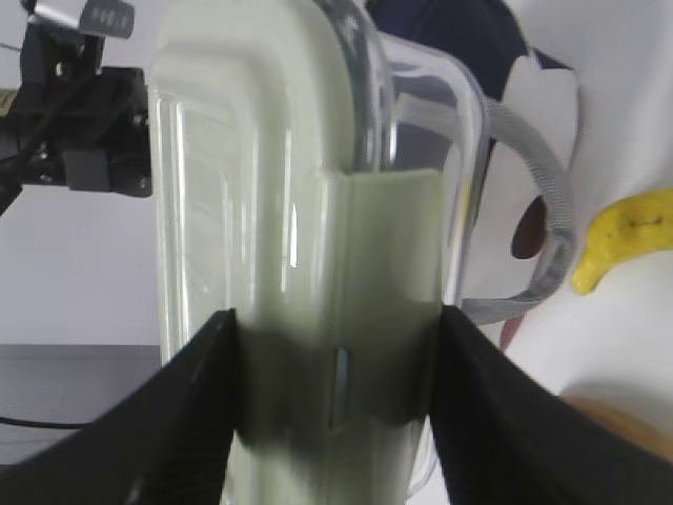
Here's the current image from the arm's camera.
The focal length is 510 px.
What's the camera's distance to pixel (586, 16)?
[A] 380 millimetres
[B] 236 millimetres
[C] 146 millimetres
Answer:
[A]
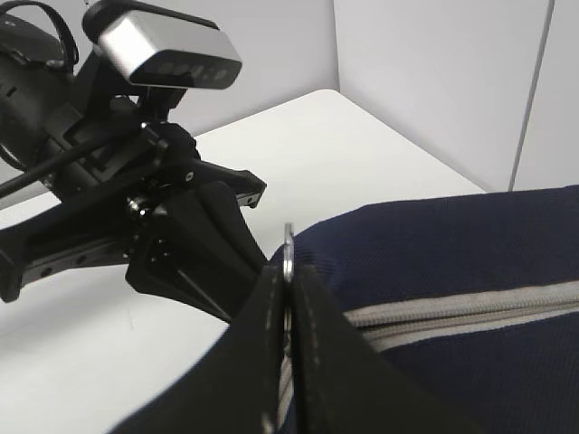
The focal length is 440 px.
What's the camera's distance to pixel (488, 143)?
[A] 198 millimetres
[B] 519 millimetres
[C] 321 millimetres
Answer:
[B]
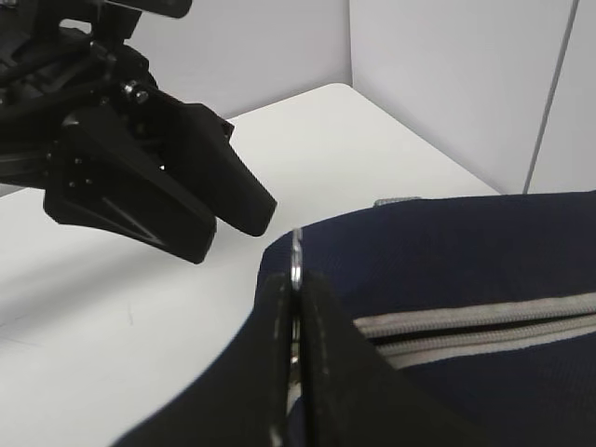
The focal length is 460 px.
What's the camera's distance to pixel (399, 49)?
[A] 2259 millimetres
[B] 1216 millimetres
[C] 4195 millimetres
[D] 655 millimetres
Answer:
[D]
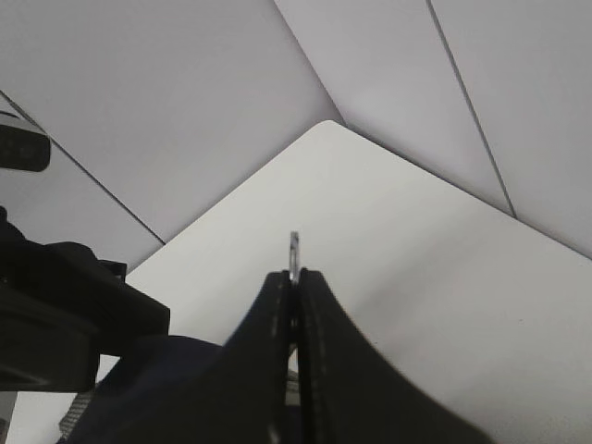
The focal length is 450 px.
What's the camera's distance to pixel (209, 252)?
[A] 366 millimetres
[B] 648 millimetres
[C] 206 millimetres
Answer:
[B]
